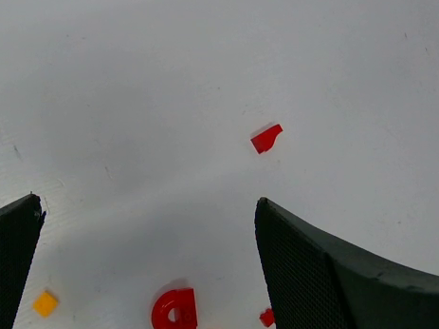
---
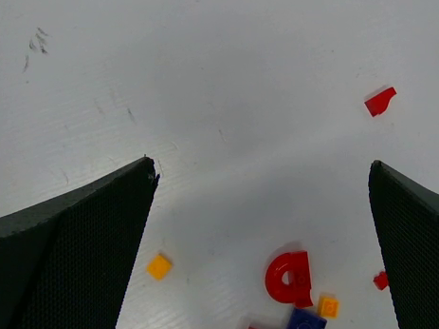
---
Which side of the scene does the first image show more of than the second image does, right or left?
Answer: right
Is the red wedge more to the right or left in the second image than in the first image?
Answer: right
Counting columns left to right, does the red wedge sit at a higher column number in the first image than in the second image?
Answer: no
